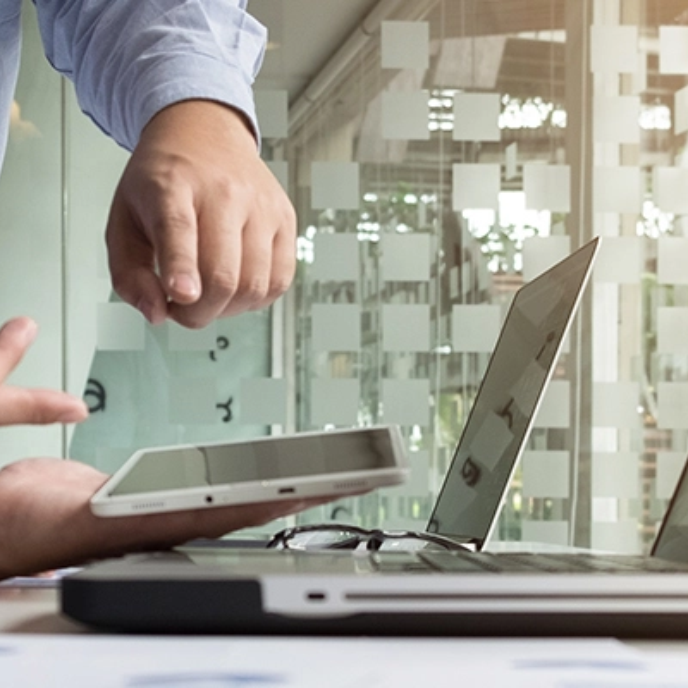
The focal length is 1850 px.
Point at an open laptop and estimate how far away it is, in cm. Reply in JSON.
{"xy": [499, 406], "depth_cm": 124.6}
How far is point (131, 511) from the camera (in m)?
0.735
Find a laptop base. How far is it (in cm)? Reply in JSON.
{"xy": [250, 613], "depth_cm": 56.1}
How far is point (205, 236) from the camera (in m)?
0.873
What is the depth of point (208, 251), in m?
0.872
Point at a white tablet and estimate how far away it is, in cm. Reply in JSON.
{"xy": [251, 472], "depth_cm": 71.7}
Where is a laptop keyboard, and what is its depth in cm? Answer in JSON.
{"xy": [523, 561], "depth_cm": 72.7}
